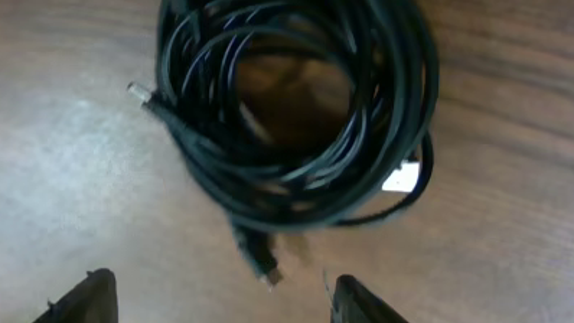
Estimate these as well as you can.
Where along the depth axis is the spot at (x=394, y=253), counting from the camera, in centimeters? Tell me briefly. The distance from the camera to the spot at (x=394, y=253) is 18.3cm.
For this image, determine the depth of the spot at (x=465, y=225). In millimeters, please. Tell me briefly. The range from the camera to the spot at (x=465, y=225) is 170mm.
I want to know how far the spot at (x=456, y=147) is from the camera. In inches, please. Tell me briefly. The spot at (x=456, y=147) appears at a camera distance of 6.3in.
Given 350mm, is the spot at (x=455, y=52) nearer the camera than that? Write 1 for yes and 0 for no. 1
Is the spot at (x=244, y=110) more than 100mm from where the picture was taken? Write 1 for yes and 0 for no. 1
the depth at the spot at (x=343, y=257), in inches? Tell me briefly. The range from the camera to the spot at (x=343, y=257) is 7.5in.
